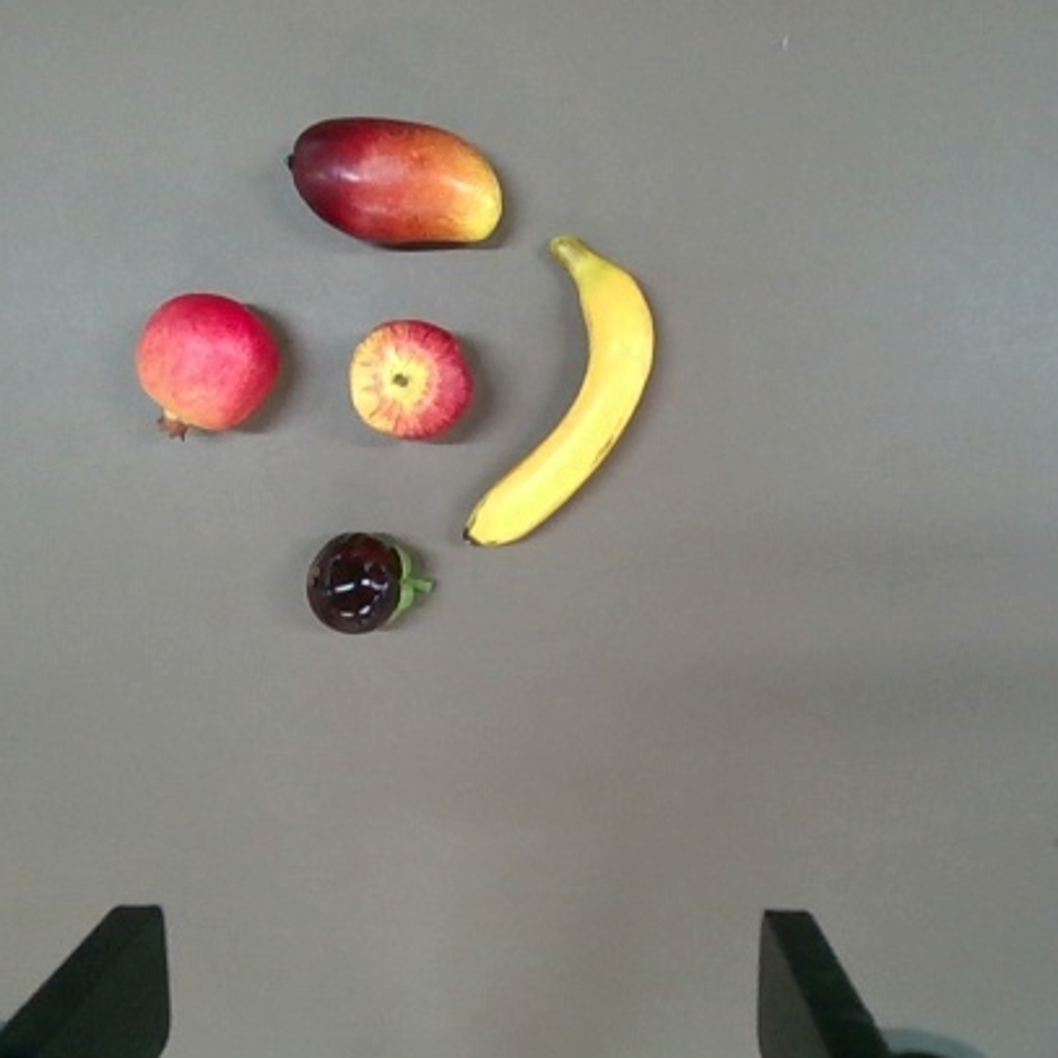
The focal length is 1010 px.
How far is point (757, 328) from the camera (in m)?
0.61
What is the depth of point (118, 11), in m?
0.60
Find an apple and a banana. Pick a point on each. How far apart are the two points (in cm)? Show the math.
Apple: pixel (409, 375), depth ≈ 56.6 cm
Banana: pixel (554, 469), depth ≈ 59.9 cm
Gap across the image ≈ 9.6 cm
Depth gap = 59.9 − 56.6 = 3.3 cm
Straight-line distance = √(gap across the image² + depth gap²) = √(9.6² + 3.3²) = 10.2 cm
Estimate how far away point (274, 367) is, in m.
0.59
